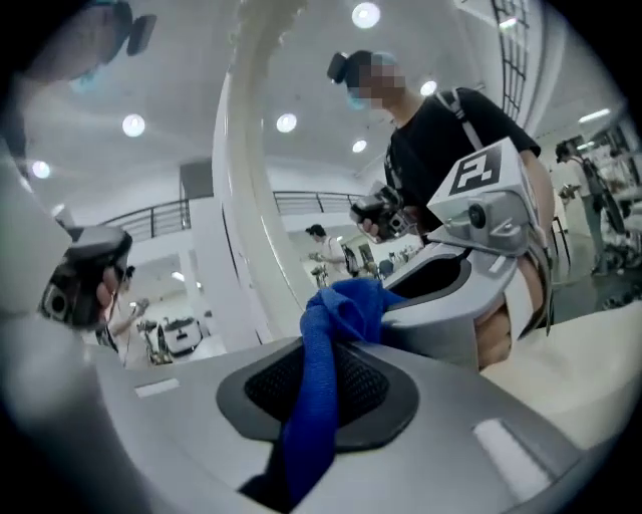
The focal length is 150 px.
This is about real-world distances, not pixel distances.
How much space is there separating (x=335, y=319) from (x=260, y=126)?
34.3 cm

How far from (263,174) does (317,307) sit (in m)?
0.24

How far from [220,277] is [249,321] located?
383 millimetres

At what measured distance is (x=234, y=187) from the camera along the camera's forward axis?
214 millimetres

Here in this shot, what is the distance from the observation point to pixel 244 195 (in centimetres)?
21.9

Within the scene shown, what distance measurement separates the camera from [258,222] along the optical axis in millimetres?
218

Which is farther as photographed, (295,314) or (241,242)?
(241,242)

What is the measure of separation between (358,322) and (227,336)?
3.832 feet

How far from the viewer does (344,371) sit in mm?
78

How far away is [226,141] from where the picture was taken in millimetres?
200

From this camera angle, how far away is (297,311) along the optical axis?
0.567ft

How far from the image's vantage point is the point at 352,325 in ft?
0.35

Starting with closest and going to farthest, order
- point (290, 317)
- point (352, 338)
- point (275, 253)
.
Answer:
1. point (352, 338)
2. point (290, 317)
3. point (275, 253)

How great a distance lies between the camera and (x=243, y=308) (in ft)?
3.30

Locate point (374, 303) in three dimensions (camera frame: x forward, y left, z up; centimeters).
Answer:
(11.4, -4.3, -3.5)

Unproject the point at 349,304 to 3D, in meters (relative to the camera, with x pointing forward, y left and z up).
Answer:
(0.108, -0.021, -0.033)

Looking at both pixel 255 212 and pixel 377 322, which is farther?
pixel 255 212
